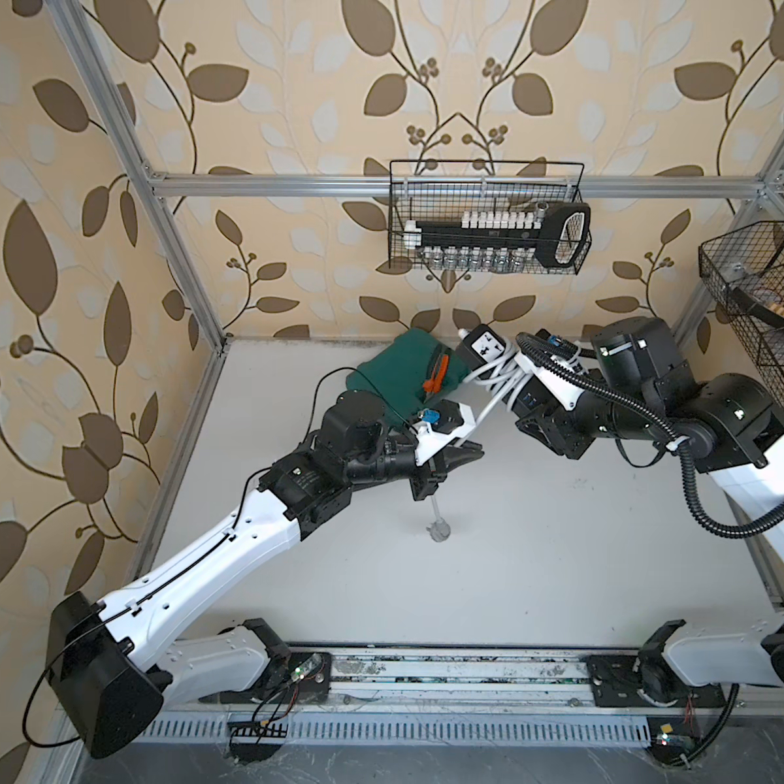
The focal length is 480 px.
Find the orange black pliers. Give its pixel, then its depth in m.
(432, 387), 1.069 m
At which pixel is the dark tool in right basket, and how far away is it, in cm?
(783, 315), 76.0 cm
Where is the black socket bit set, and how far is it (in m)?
(555, 235), 0.855 m
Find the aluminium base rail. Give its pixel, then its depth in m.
(356, 698), 0.740 m
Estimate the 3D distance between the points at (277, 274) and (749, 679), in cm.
108.1
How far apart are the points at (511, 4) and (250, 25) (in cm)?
40.6
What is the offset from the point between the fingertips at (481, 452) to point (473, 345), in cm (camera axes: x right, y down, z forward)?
-1.6, -14.3, -3.4
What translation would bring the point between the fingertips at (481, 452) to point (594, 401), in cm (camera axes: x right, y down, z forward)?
10.5, -7.3, -13.2
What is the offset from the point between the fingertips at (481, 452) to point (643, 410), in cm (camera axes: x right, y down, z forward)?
10.8, -6.8, -23.9
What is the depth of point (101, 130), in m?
0.839
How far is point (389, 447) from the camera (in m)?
0.592
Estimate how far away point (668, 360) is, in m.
0.450
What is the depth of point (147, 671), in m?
0.415
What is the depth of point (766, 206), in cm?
92.2
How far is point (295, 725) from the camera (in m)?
0.720
